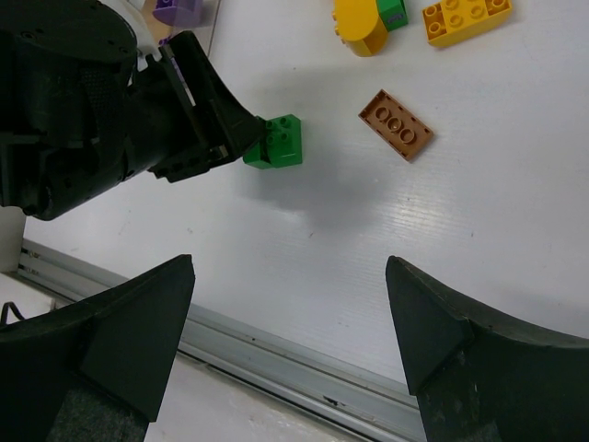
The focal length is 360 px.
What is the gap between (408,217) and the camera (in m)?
0.316

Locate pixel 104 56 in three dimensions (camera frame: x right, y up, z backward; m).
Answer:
(-0.085, 0.070, -0.154)

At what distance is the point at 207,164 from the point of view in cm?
28.1

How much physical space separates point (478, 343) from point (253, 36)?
42.7 centimetres

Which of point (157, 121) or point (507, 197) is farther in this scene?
point (507, 197)

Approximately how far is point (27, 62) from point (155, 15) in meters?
0.360

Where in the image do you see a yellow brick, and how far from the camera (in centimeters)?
(464, 20), 28.9 centimeters

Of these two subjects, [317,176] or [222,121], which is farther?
[317,176]

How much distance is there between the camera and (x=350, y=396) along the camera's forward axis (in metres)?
0.336

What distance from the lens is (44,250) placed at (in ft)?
1.964

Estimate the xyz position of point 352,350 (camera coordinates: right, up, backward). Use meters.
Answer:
(0.045, -0.121, -0.331)

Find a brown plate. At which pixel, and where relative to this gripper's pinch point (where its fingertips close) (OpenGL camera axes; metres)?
(396, 124), offset (0.089, 0.103, -0.172)

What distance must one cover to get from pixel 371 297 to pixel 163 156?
0.211m

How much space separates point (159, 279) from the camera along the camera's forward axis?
116 mm

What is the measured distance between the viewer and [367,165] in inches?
13.29

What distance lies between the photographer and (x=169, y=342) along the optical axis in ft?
0.407

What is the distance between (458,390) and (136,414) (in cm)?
8.6

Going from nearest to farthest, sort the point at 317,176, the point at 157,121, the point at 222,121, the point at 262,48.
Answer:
the point at 157,121, the point at 222,121, the point at 317,176, the point at 262,48

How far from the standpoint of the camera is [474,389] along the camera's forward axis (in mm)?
72
